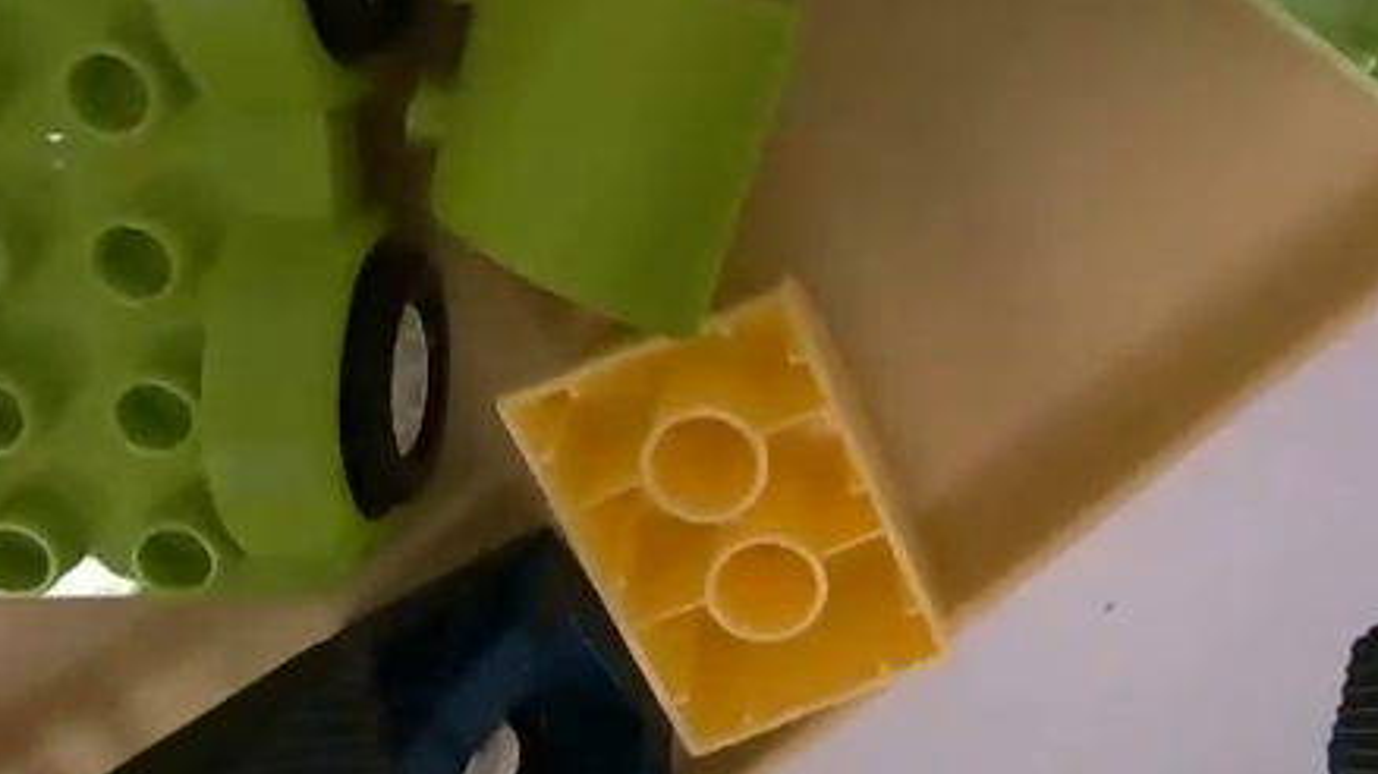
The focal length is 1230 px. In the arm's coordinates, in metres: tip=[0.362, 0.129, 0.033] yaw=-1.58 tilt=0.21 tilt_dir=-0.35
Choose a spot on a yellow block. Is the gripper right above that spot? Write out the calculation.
Yellow block: pixel (709, 470)
Going straight down, the gripper lands at: (838, 492)
Offset right in the picture ≈ -0.014 m
Offset up in the picture ≈ 0.003 m
Picture right, in the arm's axes = (cos(yaw), sin(yaw)) = (cos(-1.58), sin(-1.58)) = (-0.009, -1.000)
Picture up, in the arm's axes = (-sin(yaw), cos(yaw)) = (1.000, -0.009)
Move = offset right × picture right + offset up × picture up = -0.014 × (-0.009, -1.000) + 0.003 × (1.000, -0.009) = (0.003, 0.014) m
New position = tip + move = (0.362, 0.129) + (0.003, 0.014) = (0.365, 0.143) m
Length of the move = √(0.003² + 0.014²) = 0.014 m
Lined up (within 0.02 m)? 0.014 < 0.02, so yes
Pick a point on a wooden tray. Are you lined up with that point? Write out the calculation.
Wooden tray: pixel (1071, 199)
Going straight down, the gripper lands at: (838, 492)
Offset right in the picture ≈ 0.029 m
Offset up in the picture ≈ 0.027 m
Picture right, in the arm's axes = (cos(yaw), sin(yaw)) = (cos(-1.58), sin(-1.58)) = (-0.009, -1.000)
Picture up, in the arm's axes = (-sin(yaw), cos(yaw)) = (1.000, -0.009)
Move = offset right × picture right + offset up × picture up = 0.029 × (-0.009, -1.000) + 0.027 × (1.000, -0.009) = (0.027, -0.029) m
New position = tip + move = (0.362, 0.129) + (0.027, -0.029) = (0.389, 0.100) m
Length of the move = √(0.027² + (-0.029)²) = 0.040 m
Lined up (within 0.02 m)? 0.040 ≥ 0.02, so no
